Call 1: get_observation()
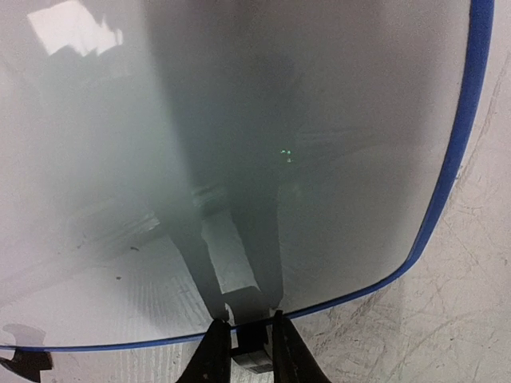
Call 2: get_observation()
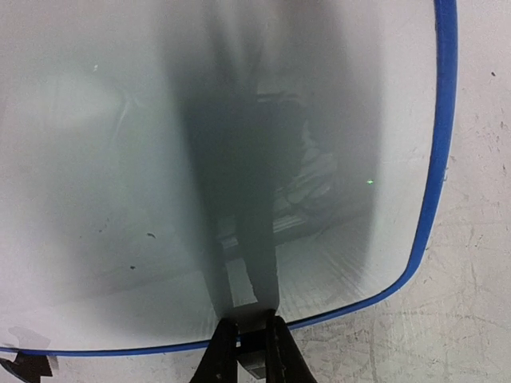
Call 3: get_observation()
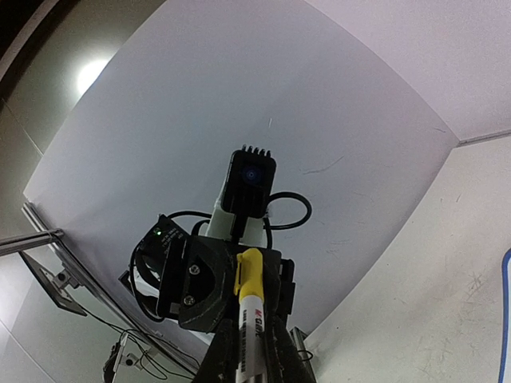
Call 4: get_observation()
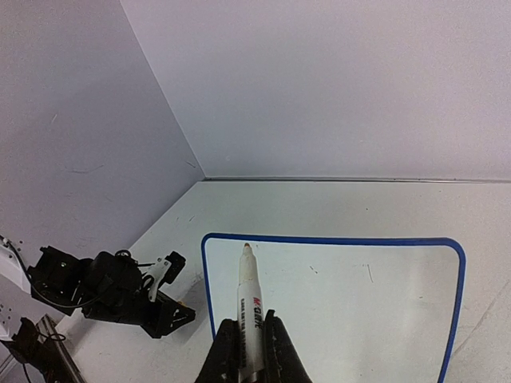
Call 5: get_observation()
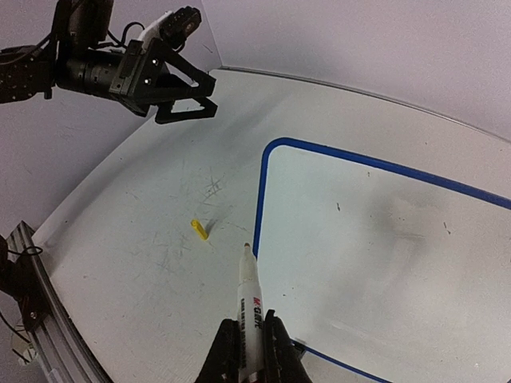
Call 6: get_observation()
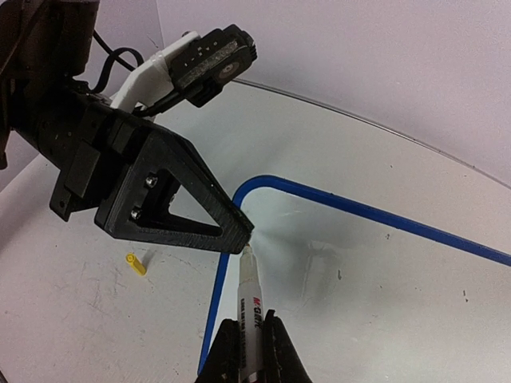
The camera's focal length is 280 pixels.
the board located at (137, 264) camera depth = 29.6 cm
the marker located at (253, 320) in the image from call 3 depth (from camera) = 8.9 cm
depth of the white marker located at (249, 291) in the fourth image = 10.3 cm
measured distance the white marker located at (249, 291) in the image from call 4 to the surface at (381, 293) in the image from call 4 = 17.4 cm
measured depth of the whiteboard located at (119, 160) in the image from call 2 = 4.8 cm
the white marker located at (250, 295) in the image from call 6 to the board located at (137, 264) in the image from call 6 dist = 23.9 cm
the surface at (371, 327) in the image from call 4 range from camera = 22.4 cm
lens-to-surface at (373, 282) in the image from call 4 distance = 22.3 cm
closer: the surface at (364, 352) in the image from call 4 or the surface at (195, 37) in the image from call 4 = the surface at (364, 352) in the image from call 4
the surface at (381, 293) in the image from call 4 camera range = 21.9 cm
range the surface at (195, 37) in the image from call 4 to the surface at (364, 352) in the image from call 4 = 79.4 cm
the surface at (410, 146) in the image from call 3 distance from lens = 70.5 cm
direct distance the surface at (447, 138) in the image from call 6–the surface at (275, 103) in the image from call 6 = 37.2 cm
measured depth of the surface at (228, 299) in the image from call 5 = 33.9 cm
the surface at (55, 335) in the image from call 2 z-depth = 9.6 cm
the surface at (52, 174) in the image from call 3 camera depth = 71.7 cm
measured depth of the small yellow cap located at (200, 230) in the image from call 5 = 38.9 cm
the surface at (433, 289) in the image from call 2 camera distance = 11.6 cm
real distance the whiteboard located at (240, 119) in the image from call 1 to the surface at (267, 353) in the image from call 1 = 8.8 cm
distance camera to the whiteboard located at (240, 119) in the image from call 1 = 4.9 cm
